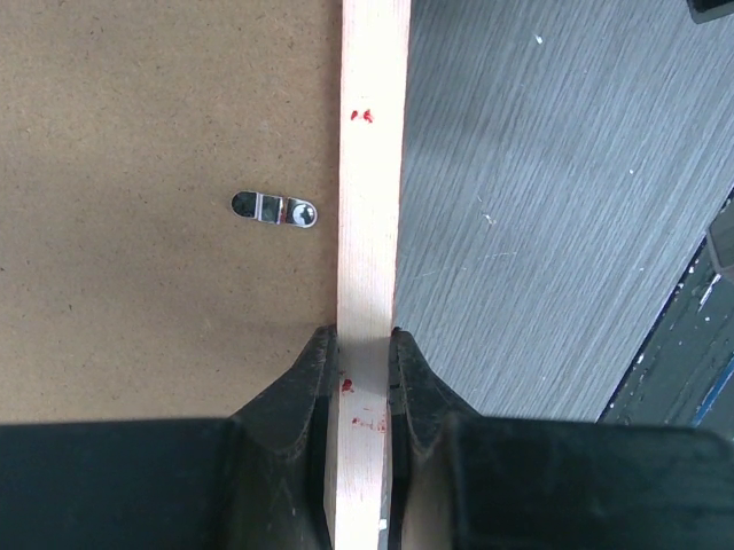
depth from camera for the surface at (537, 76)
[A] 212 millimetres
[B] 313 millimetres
A
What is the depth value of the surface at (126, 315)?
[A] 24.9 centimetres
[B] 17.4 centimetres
B
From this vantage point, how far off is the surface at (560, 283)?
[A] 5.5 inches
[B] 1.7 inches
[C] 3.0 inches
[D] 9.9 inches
D
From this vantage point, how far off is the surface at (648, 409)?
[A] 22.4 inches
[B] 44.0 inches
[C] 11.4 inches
C
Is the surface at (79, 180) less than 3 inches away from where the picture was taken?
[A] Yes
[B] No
B
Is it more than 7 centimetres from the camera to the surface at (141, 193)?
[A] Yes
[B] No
A
